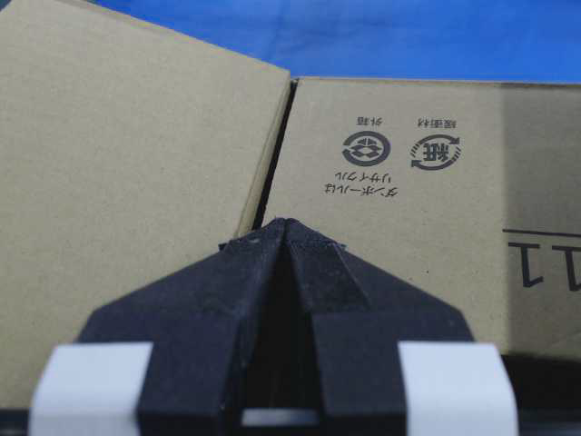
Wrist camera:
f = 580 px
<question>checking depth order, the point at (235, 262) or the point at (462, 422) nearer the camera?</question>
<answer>The point at (462, 422).</answer>
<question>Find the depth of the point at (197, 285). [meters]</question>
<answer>~0.091 m.</answer>
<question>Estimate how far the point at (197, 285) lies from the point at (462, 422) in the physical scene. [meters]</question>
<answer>~0.044 m.</answer>
